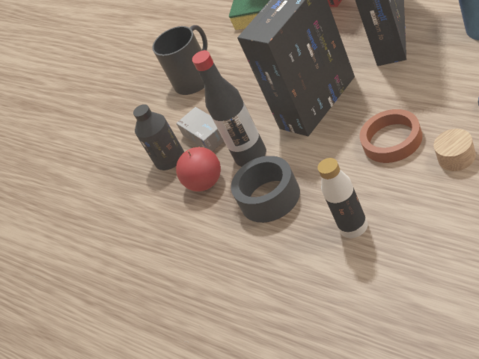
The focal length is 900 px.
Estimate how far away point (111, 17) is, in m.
2.07
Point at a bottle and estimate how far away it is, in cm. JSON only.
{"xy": [229, 112], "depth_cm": 147.7}
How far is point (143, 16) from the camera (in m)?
2.03
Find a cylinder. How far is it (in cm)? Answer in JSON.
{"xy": [454, 149], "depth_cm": 137.3}
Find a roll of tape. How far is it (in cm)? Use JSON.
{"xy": [397, 149], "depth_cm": 143.0}
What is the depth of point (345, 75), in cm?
160.0
